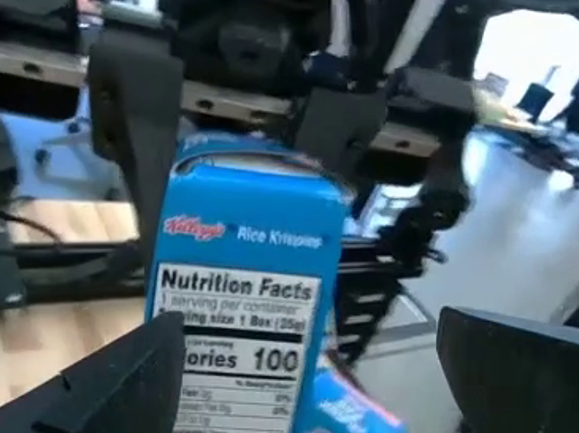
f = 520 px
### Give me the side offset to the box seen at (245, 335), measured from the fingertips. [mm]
15 millimetres left

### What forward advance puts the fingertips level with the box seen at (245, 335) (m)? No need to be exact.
approximately 0.02 metres

